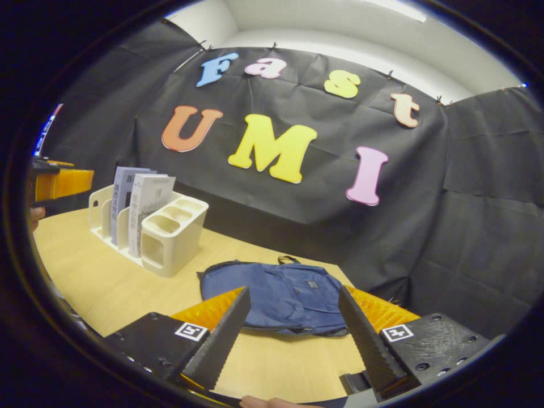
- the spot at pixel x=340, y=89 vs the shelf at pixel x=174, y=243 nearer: The shelf at pixel x=174, y=243.
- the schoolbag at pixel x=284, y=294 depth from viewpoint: 14.5 inches.
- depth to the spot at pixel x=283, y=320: 11.1 inches.
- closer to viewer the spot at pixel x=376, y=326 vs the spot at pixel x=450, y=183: The spot at pixel x=376, y=326.
